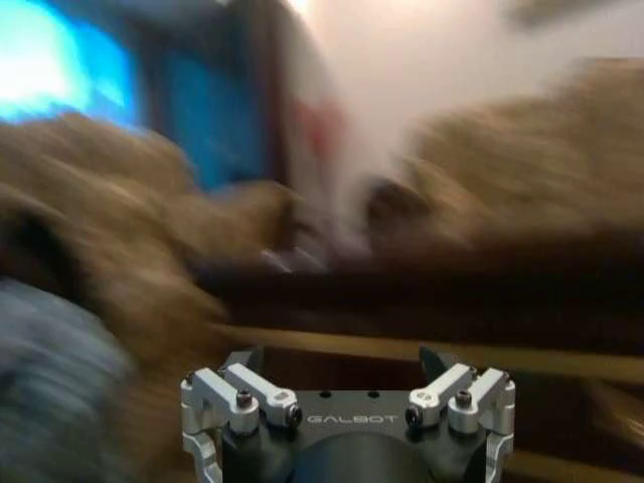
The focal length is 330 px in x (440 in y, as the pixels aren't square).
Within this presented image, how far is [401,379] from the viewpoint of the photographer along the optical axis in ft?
1.424

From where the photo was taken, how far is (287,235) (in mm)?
1505
